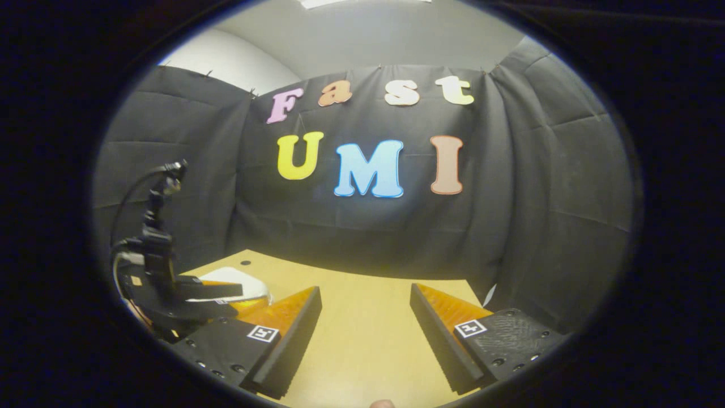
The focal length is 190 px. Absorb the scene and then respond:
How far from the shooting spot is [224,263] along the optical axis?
605 mm

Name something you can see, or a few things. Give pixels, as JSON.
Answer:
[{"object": "white case", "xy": [235, 280]}]

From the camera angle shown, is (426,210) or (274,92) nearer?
(426,210)

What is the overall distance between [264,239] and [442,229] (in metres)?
0.989

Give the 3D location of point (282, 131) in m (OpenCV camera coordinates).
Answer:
(-0.507, -0.550, 0.951)

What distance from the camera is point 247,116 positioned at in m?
1.072

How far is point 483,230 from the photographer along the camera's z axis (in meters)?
0.663

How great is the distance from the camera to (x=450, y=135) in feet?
2.283

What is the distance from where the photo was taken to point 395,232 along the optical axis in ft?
2.532

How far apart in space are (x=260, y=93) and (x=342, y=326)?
2204 mm

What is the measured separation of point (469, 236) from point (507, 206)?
243 millimetres

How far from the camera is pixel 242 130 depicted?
1075 millimetres

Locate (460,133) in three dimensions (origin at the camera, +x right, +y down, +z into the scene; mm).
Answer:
(449, -399, 680)

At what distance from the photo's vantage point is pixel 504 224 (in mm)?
628

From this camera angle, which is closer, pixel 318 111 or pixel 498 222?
pixel 498 222

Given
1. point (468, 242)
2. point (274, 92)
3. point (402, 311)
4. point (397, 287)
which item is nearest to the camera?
point (402, 311)

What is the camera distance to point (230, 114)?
934mm

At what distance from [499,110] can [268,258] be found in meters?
1.470
